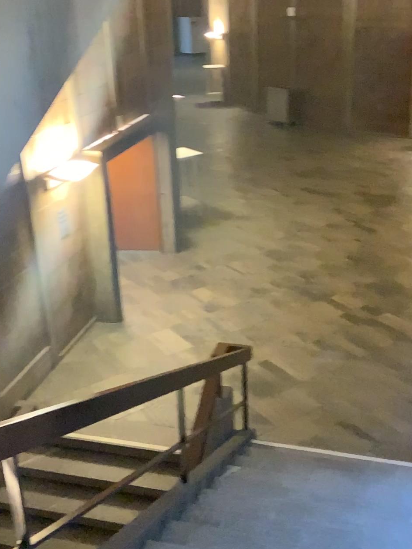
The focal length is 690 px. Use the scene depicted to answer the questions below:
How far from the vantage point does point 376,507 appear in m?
4.50

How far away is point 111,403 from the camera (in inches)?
118

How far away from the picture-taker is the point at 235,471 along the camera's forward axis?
495cm

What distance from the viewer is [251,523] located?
13.1 feet

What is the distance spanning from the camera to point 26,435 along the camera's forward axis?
2455 millimetres

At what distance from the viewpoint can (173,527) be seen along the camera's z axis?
3.85m

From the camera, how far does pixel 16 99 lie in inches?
102
